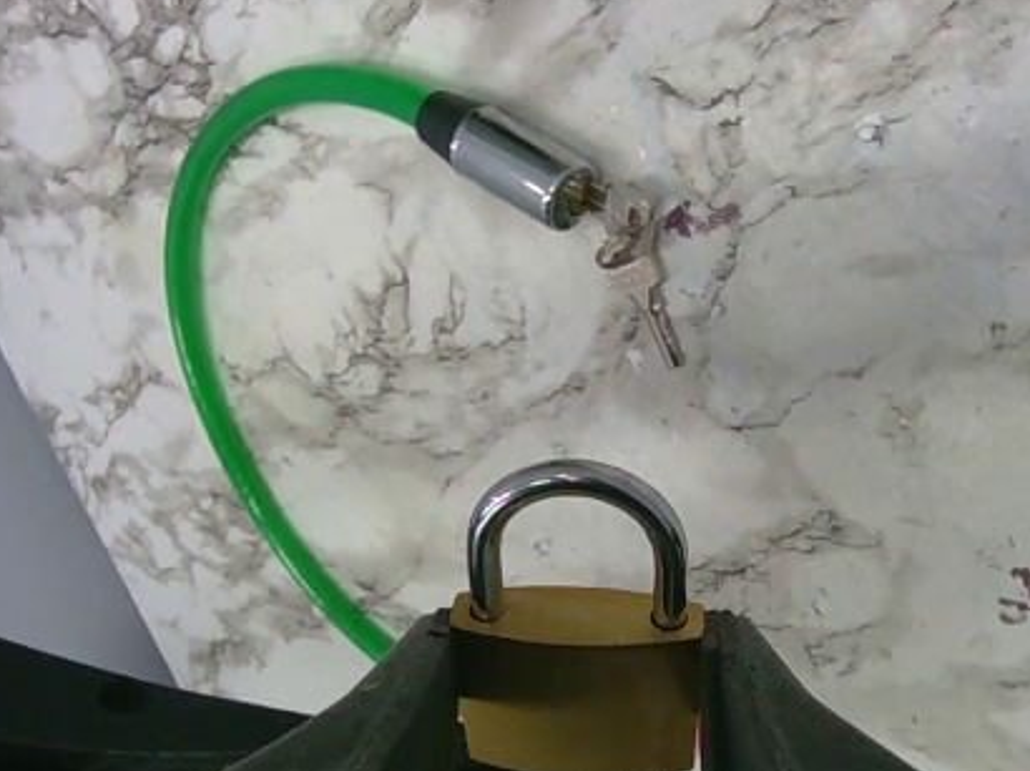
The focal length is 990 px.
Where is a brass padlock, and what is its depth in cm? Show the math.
Location: (576, 676)
Endpoints: (453, 619), (702, 619)
Apparent size = 702 - 453 = 249 px
Actual size ~ 3.7 cm
Depth = focal length * actual size / apparent size = 990 * 3.7 / 249 = 14.7 cm
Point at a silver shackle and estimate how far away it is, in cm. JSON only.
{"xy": [548, 480], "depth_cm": 12.9}
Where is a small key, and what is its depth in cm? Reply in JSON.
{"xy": [626, 254], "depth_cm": 28.2}
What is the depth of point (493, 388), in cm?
34.8
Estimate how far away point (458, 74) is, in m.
0.297
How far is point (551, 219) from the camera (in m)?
0.275
